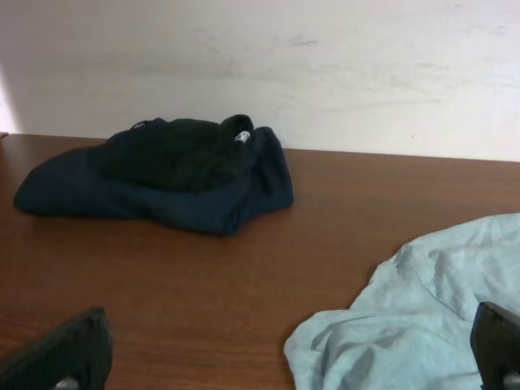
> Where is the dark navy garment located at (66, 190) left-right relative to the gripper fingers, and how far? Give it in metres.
I'd say 0.253 m to the left.
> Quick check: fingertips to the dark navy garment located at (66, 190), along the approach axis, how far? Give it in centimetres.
Estimated 29.8 cm.
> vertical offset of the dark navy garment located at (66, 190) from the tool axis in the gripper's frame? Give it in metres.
The gripper should go 0.106 m down.
